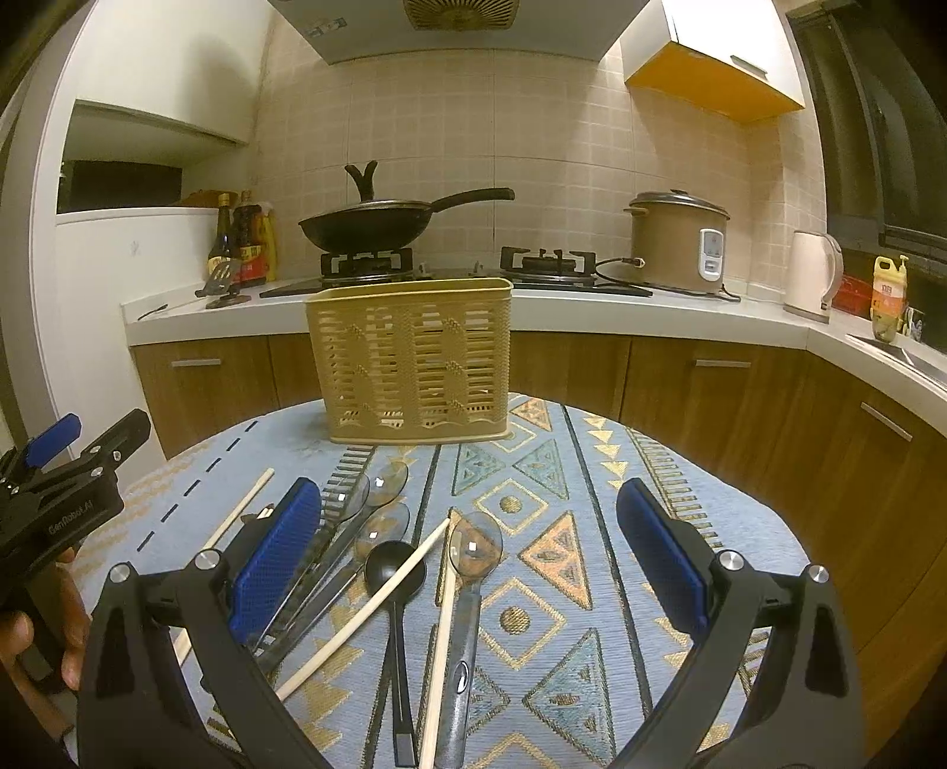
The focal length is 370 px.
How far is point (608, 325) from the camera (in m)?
0.51
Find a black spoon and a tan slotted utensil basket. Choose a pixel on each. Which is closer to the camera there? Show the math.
Black spoon: at (386, 559), depth ≈ 20.0 cm
Tan slotted utensil basket: at (412, 361), depth ≈ 31.4 cm
Depths: 20.0 < 31.4
Closer to the camera: black spoon
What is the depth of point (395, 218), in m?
0.67
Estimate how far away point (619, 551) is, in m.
0.21
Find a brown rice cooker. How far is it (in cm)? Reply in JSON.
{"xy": [679, 233], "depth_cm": 68.6}
